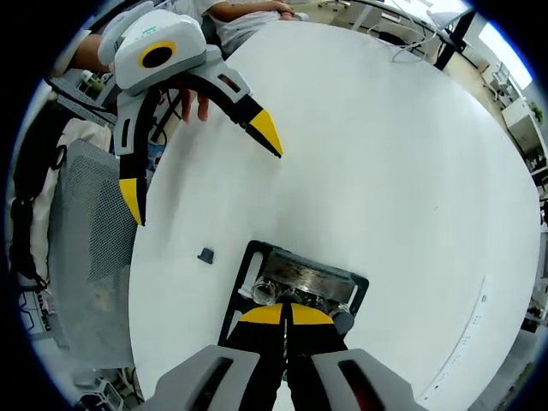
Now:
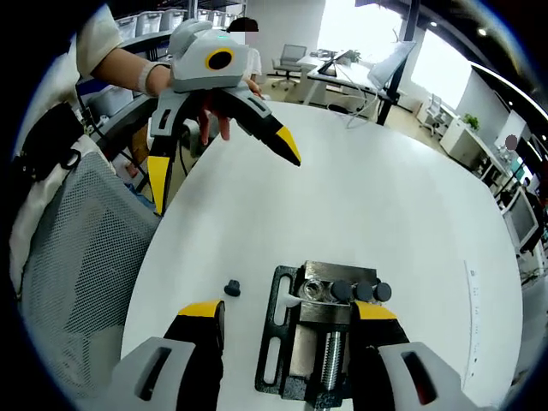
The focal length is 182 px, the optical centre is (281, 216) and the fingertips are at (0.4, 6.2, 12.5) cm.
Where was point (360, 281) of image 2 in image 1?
[327, 293]
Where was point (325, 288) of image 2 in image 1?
[282, 292]
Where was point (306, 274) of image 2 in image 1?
[264, 270]
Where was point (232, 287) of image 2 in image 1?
[205, 256]
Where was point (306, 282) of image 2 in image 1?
[261, 282]
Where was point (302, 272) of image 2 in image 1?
[265, 263]
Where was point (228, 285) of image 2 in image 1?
[201, 254]
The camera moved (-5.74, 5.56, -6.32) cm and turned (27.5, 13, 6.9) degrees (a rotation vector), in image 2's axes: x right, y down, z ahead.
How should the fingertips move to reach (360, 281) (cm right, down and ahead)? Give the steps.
Match in image 1: (327, 293)
Lens distortion: large, but it has little effect on this depth
Without the rotation = (327, 293) rotated by (-27.5, -13, -6.9) degrees = (313, 420)
Parallax in y = 420 − 281 = 139 px
Pixels from centre = 420 − 216 = 204 px
Depth = (focal length × move down − pixels from centre × move ahead) / parallax = (182 × 5.56 − 204 × (-6.32)) / 139 = (1011.92 − (-1289.28)) / 139 = 2301.2 / 139 = 16.6 cm
Right of the camera ≈ 8.0 cm
Down from the camera ≈ 6.6 cm
From the fingertips = (right, down, depth) − fingertips = (8.0, 6.6, 16.6) − (0.4, 6.2, 12.5) = (7.6, 0.4, 4.1) cm
Between the fingers? no
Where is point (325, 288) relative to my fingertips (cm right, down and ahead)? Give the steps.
Match in image 1: (282, 292)
Lens distortion: small
Without the rotation = (282, 292) rotated by (-27.5, -13, -6.9) degrees = (251, 441)
Parallax in y = 441 − 288 = 153 px
Pixels from centre = 441 − 216 = 225 px
Depth = (focal length × move down − pixels from centre × move ahead) / parallax = (182 × 5.56 − 225 × (-6.32)) / 153 = (1011.92 − (-1422)) / 153 = 2433.92 / 153 = 15.9 cm
Right of the camera ≈ 4.2 cm
Down from the camera ≈ 6.7 cm
From the fingertips = (right, down, depth) − fingertips = (4.2, 6.7, 15.9) − (0.4, 6.2, 12.5) = (3.8, 0.5, 3.4) cm
Between the fingers? no
